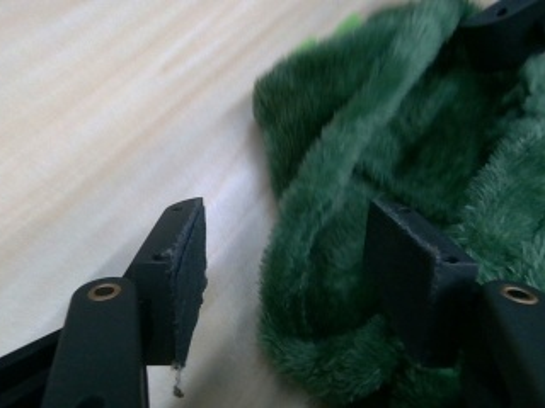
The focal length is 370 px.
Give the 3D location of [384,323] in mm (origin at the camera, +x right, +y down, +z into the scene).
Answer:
(27, 29, 92)

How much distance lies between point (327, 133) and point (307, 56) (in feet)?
0.117

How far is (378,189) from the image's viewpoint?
0.126 metres

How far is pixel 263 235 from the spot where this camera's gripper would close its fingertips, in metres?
0.019

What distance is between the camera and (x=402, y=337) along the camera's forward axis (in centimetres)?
8.0

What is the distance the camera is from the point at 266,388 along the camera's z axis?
10.7cm

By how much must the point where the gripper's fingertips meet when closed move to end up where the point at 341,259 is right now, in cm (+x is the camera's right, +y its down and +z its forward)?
(1.7, 0.9, -0.3)

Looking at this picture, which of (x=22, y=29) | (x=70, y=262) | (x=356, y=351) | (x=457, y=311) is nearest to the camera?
(x=457, y=311)

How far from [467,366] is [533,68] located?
0.102 metres

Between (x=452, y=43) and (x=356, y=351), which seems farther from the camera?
(x=452, y=43)

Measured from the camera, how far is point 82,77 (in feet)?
0.505

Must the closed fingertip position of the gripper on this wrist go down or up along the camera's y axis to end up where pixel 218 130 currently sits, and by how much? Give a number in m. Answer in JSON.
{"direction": "up", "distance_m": 0.038}

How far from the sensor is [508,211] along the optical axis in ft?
0.309

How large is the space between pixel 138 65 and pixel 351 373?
148mm

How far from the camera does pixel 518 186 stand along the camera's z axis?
96 millimetres

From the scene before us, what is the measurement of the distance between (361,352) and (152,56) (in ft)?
0.488

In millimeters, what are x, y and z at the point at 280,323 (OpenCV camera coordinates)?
(2, 35, 108)

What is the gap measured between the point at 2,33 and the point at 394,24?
16.8 centimetres

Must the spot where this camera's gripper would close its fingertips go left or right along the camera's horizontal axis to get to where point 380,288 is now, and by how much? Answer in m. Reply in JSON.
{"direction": "right", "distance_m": 0.023}

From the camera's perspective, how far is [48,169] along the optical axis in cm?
13.1

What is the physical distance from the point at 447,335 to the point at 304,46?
5.98 inches

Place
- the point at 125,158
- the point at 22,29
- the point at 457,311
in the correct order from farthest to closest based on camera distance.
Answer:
the point at 22,29 → the point at 125,158 → the point at 457,311

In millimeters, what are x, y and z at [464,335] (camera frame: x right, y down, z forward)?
(36, 25, 71)

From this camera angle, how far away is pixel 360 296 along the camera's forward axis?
10.3 cm

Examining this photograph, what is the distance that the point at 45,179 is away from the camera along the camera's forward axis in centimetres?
12.9

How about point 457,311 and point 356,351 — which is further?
point 356,351

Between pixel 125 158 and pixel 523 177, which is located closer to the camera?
pixel 523 177
